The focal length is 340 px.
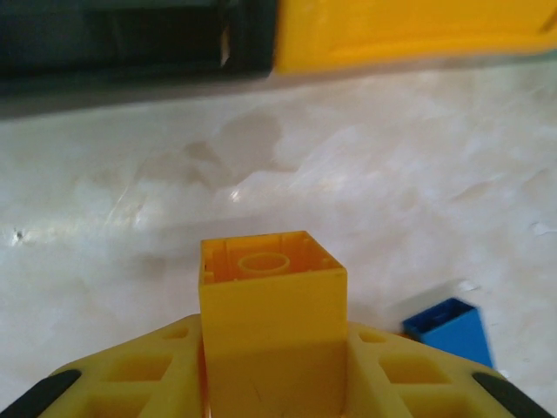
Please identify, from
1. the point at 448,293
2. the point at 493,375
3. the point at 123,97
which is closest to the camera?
the point at 493,375

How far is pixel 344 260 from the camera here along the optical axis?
15.3cm

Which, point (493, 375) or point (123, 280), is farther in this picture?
point (123, 280)

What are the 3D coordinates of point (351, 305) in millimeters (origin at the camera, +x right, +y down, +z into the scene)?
(36, 42, 156)

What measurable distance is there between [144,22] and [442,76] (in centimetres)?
13.2

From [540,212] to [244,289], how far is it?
179mm

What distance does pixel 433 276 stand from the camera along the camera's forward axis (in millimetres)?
164

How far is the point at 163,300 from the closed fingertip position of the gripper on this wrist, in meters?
0.062

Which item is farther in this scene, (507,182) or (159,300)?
(507,182)

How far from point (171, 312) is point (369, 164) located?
0.346ft

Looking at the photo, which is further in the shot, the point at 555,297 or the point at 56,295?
the point at 555,297

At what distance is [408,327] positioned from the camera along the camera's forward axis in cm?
15.7

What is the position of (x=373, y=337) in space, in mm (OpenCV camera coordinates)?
(24, 29, 80)

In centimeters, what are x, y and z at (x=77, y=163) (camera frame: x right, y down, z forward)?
(-7.3, -1.8, 12.7)

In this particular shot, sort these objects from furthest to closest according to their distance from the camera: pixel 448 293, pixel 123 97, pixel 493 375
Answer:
pixel 448 293 > pixel 123 97 > pixel 493 375

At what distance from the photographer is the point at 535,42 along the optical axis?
12.8cm

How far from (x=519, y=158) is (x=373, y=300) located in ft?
0.337

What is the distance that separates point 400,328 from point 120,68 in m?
0.157

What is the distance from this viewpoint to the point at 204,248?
95 mm

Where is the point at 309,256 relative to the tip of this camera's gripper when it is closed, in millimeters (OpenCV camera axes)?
(9, -22, 2)

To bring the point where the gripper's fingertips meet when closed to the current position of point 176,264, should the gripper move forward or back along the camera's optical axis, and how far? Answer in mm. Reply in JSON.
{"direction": "forward", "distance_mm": 43}

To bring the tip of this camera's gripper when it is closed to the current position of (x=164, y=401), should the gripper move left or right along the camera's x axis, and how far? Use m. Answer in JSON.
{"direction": "left", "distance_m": 0.019}

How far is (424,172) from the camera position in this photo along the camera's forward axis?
0.159 metres

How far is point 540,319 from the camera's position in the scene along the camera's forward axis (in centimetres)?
18.0

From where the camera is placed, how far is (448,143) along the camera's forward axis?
16.0 centimetres

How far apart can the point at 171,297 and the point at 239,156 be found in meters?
0.063

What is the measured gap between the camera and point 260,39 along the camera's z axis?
0.098m
